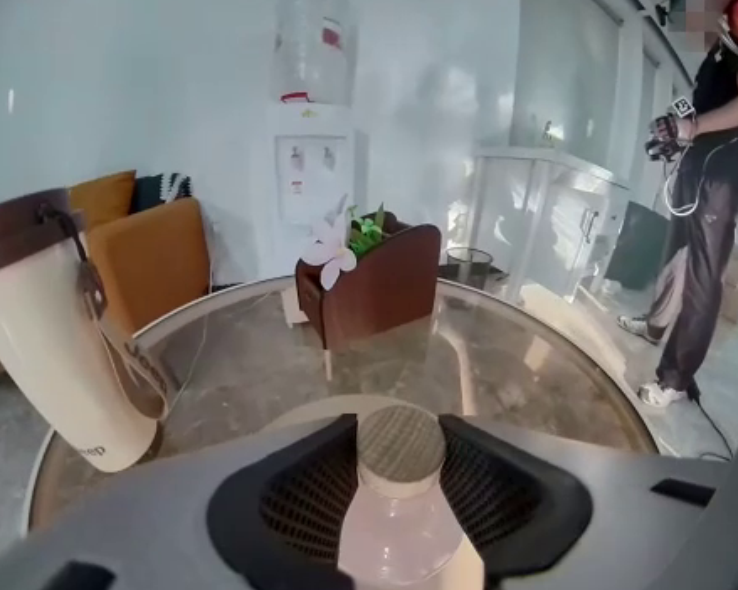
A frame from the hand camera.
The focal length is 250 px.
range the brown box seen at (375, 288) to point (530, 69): 192.1 cm
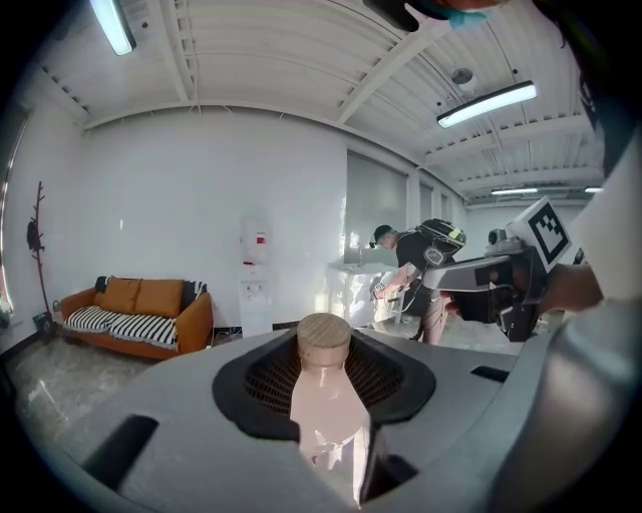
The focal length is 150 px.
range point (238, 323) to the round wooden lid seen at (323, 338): 192.6 cm
